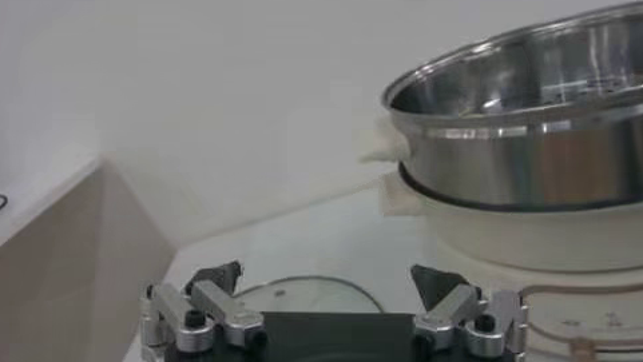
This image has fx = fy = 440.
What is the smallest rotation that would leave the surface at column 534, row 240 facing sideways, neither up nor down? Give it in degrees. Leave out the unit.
7
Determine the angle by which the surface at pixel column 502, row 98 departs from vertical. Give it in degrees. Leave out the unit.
35
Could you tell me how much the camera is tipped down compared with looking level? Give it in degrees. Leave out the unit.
24
